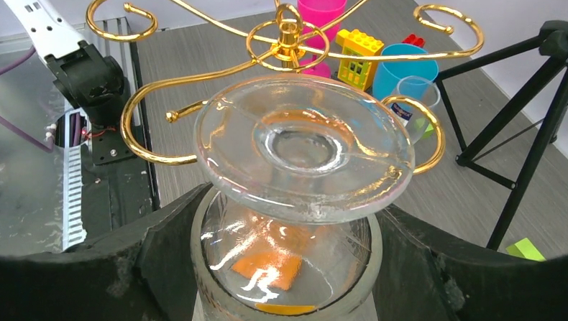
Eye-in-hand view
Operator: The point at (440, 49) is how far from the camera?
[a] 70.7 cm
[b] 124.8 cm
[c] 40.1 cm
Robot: [a]
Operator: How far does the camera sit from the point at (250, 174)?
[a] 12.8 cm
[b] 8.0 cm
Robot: [b]
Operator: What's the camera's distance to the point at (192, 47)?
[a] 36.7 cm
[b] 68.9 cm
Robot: [b]
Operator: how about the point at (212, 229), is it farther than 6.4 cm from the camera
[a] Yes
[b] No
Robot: [a]
